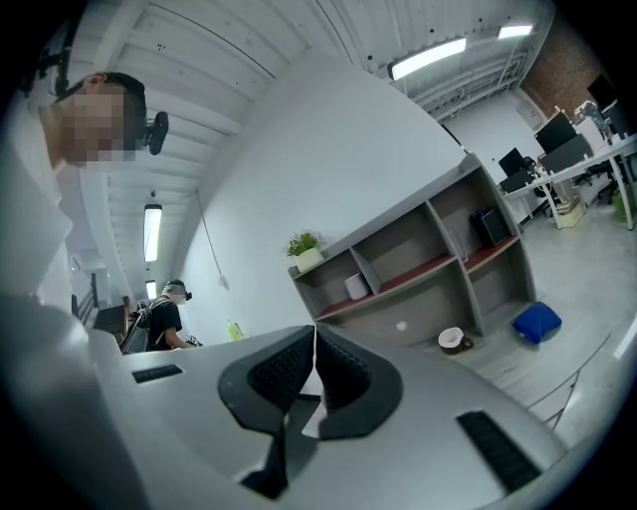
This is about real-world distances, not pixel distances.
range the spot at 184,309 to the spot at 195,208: 2.50 meters
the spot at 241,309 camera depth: 1.25 meters
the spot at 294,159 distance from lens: 0.80 meters
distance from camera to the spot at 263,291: 1.06 meters
